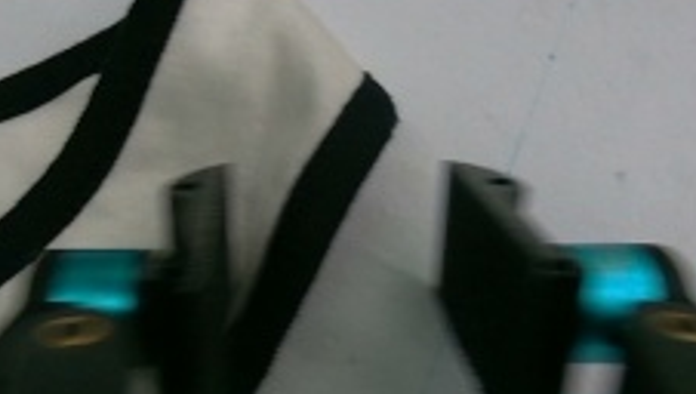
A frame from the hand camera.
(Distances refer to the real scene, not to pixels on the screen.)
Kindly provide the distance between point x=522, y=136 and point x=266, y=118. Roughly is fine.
~5 centimetres
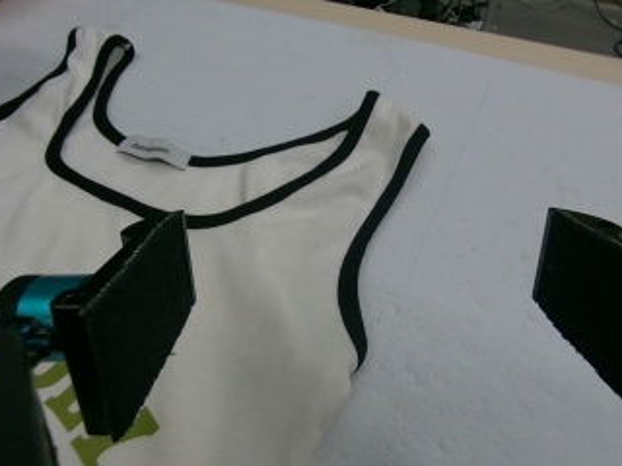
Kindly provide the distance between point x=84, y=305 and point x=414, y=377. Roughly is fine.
~15 centimetres
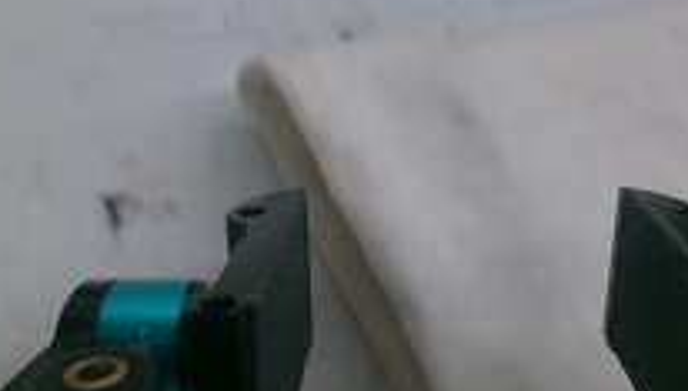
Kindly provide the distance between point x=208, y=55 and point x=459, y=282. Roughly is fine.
~8 centimetres
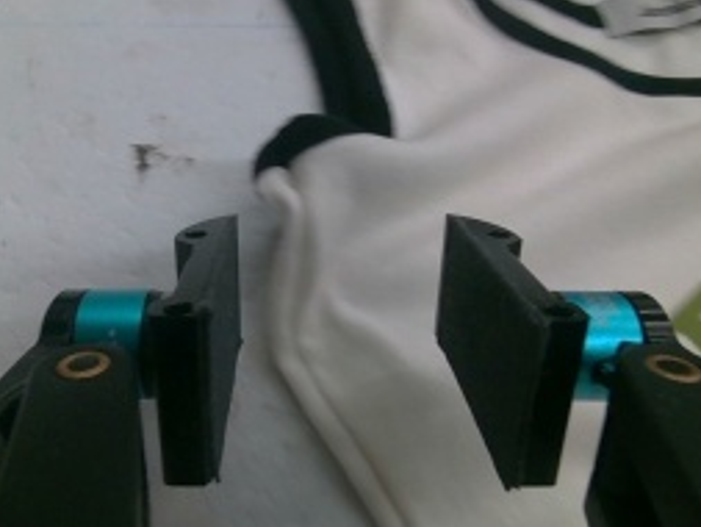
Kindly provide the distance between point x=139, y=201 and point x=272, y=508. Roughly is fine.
~7 centimetres
